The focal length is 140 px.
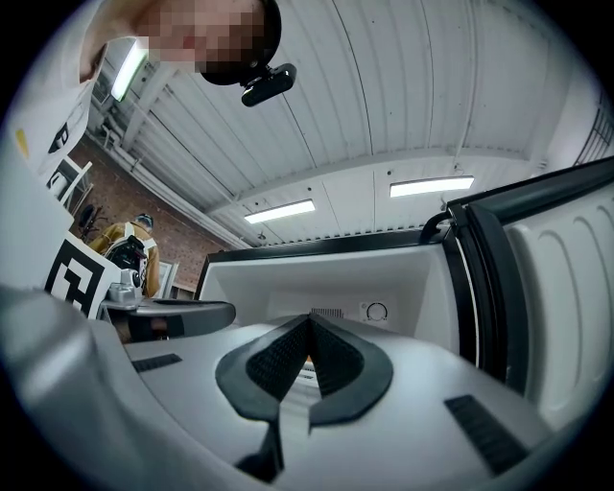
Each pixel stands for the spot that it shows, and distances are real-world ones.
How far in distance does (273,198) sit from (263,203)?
0.26 m

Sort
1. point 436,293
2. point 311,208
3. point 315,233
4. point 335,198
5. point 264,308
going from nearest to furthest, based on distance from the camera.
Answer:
point 436,293 < point 264,308 < point 311,208 < point 335,198 < point 315,233

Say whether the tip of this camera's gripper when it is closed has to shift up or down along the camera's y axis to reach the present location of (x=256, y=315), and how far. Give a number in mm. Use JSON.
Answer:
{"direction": "down", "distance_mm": 130}

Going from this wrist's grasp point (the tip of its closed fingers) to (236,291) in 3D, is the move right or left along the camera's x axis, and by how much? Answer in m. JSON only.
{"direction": "left", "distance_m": 0.153}

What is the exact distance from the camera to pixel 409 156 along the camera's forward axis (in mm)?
1319

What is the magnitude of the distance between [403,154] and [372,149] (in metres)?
0.37

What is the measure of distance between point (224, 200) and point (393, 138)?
8.960 ft

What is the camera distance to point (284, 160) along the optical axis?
1.70 metres

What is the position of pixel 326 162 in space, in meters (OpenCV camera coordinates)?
(0.234, -1.052, 1.692)

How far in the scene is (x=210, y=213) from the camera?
95.33 inches

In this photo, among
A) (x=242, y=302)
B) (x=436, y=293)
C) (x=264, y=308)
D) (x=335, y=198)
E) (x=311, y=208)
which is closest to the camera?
(x=436, y=293)

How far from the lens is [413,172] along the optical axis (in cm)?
161.2

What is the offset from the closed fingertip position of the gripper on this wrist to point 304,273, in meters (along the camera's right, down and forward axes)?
(0.001, -0.007, 0.127)

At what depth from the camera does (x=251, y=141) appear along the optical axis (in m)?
1.46

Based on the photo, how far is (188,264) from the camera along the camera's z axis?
225.6 centimetres

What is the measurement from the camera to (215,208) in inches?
93.49

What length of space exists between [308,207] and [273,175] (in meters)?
0.69

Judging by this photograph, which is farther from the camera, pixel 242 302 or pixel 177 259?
pixel 177 259

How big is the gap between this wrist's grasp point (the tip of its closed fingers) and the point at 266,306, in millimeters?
315

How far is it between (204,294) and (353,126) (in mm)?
1830

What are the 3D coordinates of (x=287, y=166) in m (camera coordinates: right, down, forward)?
(-0.276, -1.048, 1.779)

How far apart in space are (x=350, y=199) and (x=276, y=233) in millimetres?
1857

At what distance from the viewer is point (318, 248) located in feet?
0.64

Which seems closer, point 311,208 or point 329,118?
point 329,118

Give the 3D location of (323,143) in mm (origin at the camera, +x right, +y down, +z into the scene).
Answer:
(180, -1177, 1471)

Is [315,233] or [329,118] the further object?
[315,233]

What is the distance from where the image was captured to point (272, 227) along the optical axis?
312.9cm
